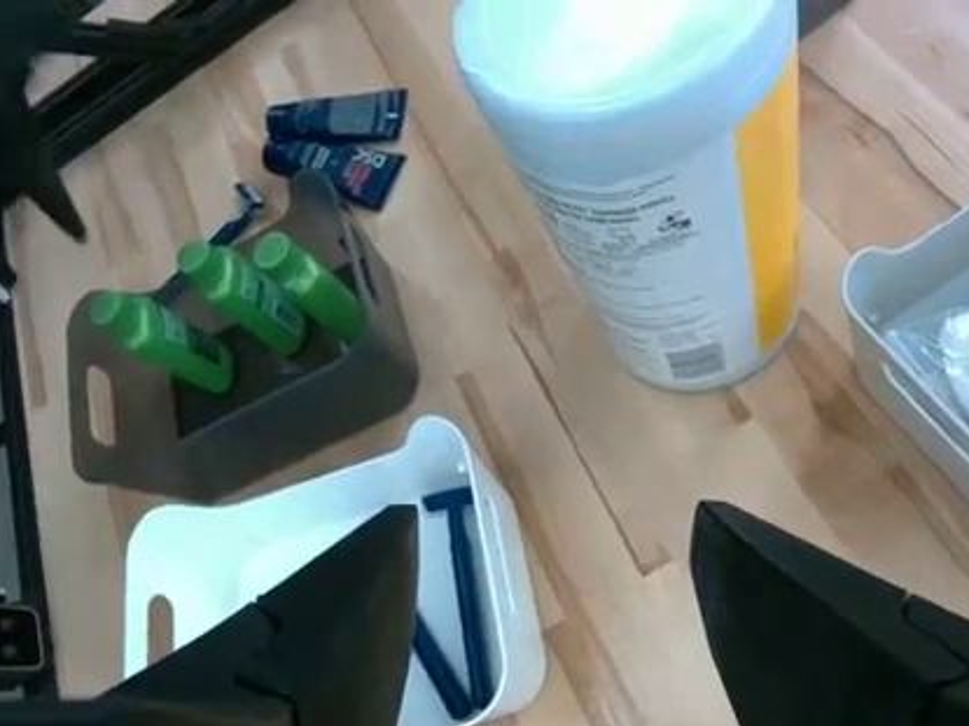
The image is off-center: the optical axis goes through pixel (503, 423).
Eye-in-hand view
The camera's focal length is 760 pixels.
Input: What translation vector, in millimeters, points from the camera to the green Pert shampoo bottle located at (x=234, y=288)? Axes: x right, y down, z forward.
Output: (-151, -74, 437)
